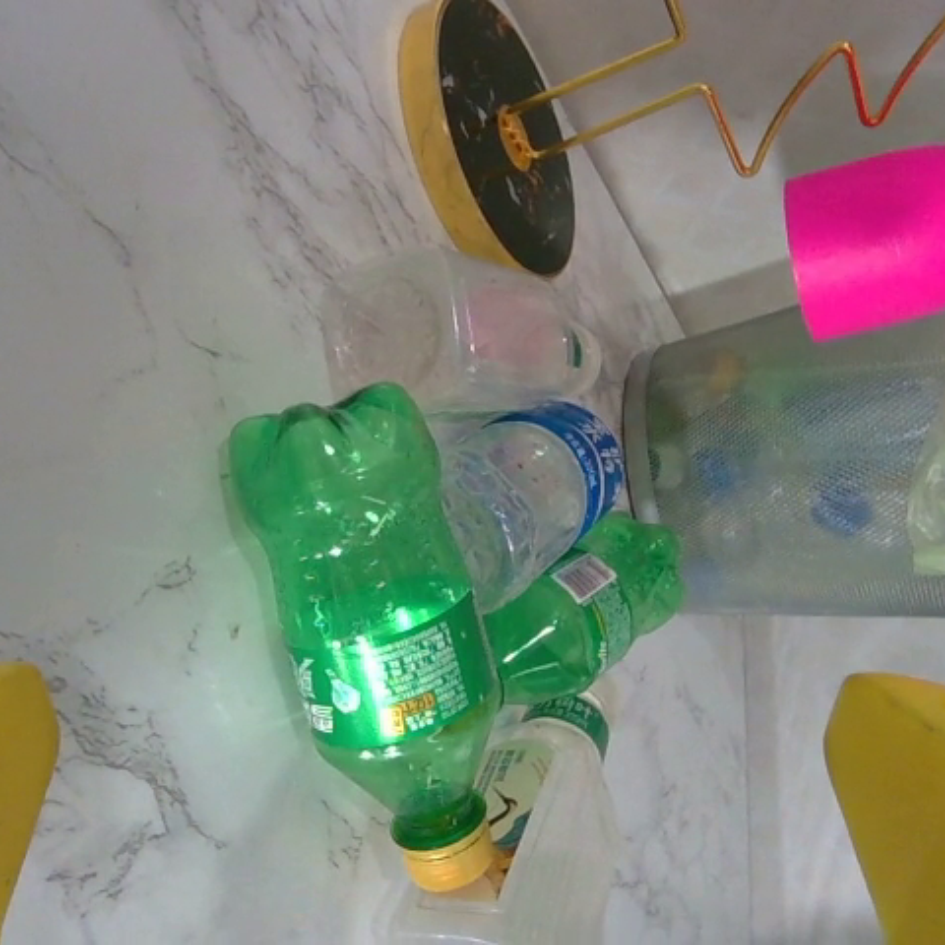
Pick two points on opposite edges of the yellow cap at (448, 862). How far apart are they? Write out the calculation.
Real size ≈ 2.8 cm
Edges: (411, 875), (494, 847)
Size in pixels = √((494 − 411)² + (875 − 847)²) = 88 px
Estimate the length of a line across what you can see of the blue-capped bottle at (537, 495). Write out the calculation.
Real size ≈ 6.0 cm
Edges: (509, 413), (559, 556)
Size in pixels = √((559 − 509)² + (556 − 413)²) = 151 px
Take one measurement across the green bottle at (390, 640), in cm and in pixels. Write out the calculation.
Real size ≈ 5.6 cm
Edges: (294, 672), (476, 613)
Size in pixels = √((476 − 294)² + (672 − 613)²) = 191 px
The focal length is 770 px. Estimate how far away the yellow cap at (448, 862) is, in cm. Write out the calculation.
Depth = focal length × real size ÷ size in pixels = 770 × 2.8 ÷ 88 = 24.5 cm
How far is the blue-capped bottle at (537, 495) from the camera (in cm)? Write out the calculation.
Depth = focal length × real size ÷ size in pixels = 770 × 6.0 ÷ 151 = 30.6 cm
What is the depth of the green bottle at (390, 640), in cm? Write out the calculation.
Depth = focal length × real size ÷ size in pixels = 770 × 5.6 ÷ 191 = 22.6 cm
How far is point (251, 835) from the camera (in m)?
0.227
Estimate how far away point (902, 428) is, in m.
0.434
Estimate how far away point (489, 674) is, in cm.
23.5
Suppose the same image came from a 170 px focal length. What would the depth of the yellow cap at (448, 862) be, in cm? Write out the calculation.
Depth = focal length × real size ÷ size in pixels = 170 × 2.8 ÷ 88 = 5.4 cm
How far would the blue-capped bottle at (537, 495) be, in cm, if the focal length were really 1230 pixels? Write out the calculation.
Depth = focal length × real size ÷ size in pixels = 1230 × 6.0 ÷ 151 = 48.9 cm
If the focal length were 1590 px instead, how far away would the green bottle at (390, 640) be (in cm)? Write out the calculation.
Depth = focal length × real size ÷ size in pixels = 1590 × 5.6 ÷ 191 = 46.6 cm
